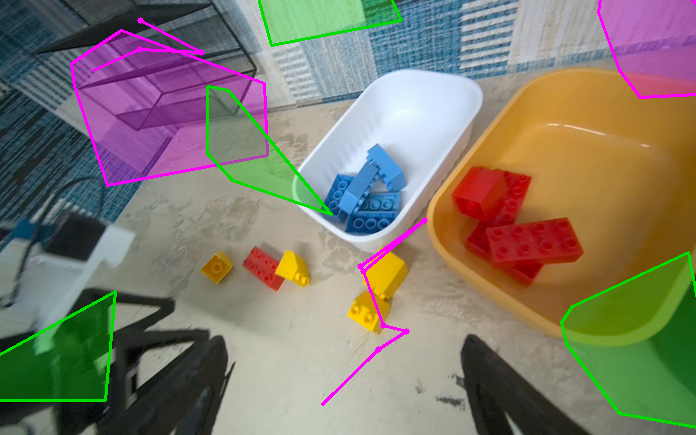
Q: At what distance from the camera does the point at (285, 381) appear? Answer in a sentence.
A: From the lens, the point at (285, 381) is about 0.272 m away.
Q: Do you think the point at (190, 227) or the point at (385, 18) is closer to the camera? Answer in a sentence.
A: Between the point at (190, 227) and the point at (385, 18), the one that comes first in depth is the point at (385, 18).
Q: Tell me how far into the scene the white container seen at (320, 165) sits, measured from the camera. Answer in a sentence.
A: Seen from the camera, the white container seen at (320, 165) lies at a depth of 0.349 m.
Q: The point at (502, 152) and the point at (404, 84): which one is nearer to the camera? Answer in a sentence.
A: Of the two, the point at (502, 152) and the point at (404, 84), the one nearest the camera is the point at (502, 152).
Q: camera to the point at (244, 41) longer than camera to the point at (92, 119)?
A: No.
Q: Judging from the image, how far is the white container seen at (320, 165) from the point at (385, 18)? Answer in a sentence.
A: The segment joining the white container seen at (320, 165) and the point at (385, 18) has a length of 0.246 m.
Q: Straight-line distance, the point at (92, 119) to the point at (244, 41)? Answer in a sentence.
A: distance from the point at (92, 119) to the point at (244, 41) is roughly 0.438 m
